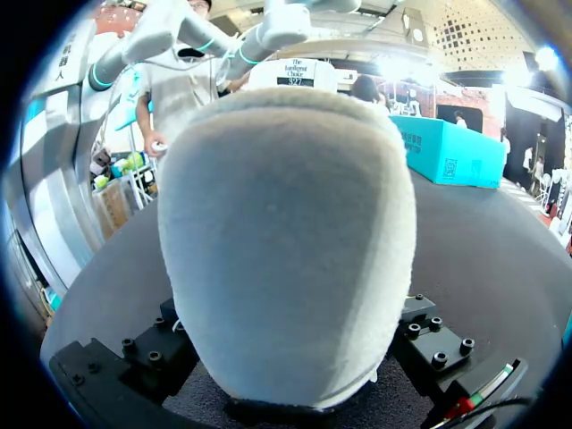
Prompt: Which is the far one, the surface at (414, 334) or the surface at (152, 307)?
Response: The surface at (152, 307).

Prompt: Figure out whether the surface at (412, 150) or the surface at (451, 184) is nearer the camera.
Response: The surface at (451, 184).

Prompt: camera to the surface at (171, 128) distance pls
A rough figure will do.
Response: ~611 millimeters.

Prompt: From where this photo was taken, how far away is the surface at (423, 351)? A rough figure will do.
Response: ~42 millimeters.

